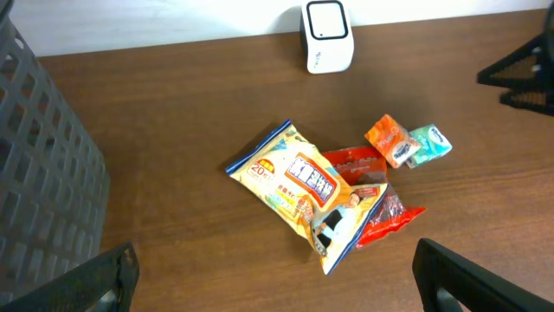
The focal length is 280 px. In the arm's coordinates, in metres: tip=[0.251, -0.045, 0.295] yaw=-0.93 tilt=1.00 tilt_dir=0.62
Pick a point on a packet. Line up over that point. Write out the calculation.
Packet: at (286, 172)
Going straight down, the gripper lands at: (269, 307)
Error right in the picture ≈ 0.021 m
Error up in the picture ≈ 0.170 m
Picture right, in the arm's axes = (cos(yaw), sin(yaw)) = (cos(-0.93), sin(-0.93)) = (0.598, -0.802)
Picture up, in the arm's axes = (-sin(yaw), cos(yaw)) = (0.802, 0.598)
Move = error right × picture right + error up × picture up = 0.021 × (0.598, -0.802) + 0.170 × (0.802, 0.598) = (0.149, 0.085) m
New position = tip + move = (0.251, -0.045) + (0.149, 0.085) = (0.400, 0.040) m
Length of the move = √(0.149² + 0.085²) = 0.172 m
Already lined up (within 0.02 m)? 0.172 ≥ 0.02, so no
